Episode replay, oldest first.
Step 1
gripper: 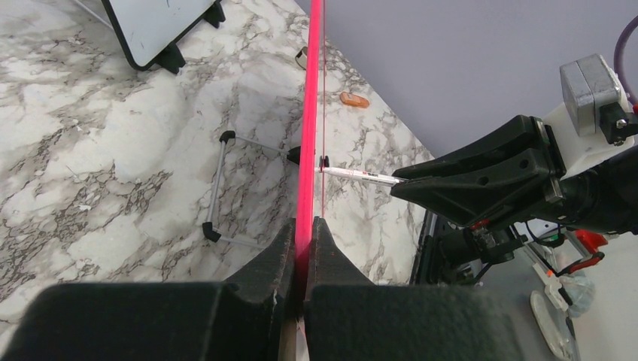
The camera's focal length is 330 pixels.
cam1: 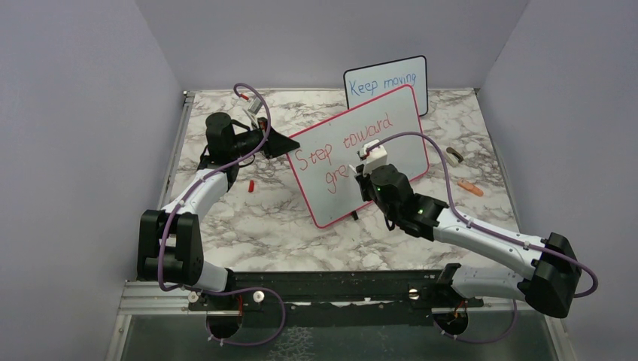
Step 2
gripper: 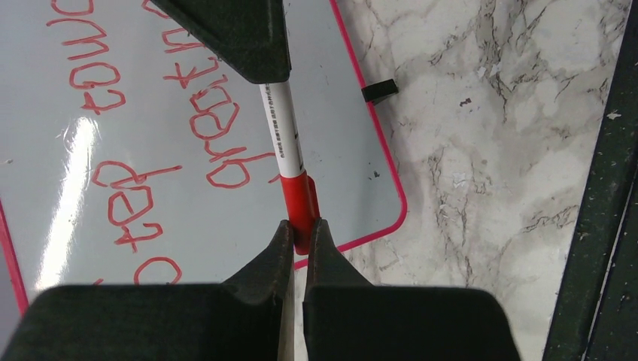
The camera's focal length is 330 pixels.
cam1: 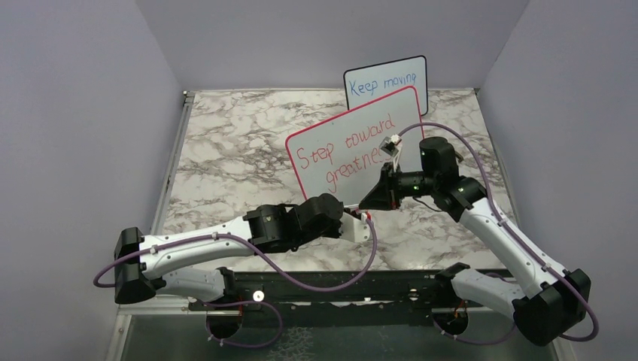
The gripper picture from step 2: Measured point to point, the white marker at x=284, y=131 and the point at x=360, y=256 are 27 cm apart.
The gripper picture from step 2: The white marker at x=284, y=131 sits 12 cm from the camera.
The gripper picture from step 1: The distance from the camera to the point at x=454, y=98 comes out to 77 cm.
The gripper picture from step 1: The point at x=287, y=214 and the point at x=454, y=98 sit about 55 cm from each other.
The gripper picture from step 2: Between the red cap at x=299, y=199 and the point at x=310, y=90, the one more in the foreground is the red cap at x=299, y=199.
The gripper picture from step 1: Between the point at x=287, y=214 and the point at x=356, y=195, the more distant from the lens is the point at x=356, y=195.
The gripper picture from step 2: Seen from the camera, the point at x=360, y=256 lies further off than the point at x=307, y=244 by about 26 cm.
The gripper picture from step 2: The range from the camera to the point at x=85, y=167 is 24 cm.
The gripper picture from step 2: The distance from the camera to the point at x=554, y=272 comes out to 26 cm.
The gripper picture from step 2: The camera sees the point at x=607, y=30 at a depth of 22 cm.
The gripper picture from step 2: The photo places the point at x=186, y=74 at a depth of 26 cm.
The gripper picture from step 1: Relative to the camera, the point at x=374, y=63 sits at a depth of 80 cm.
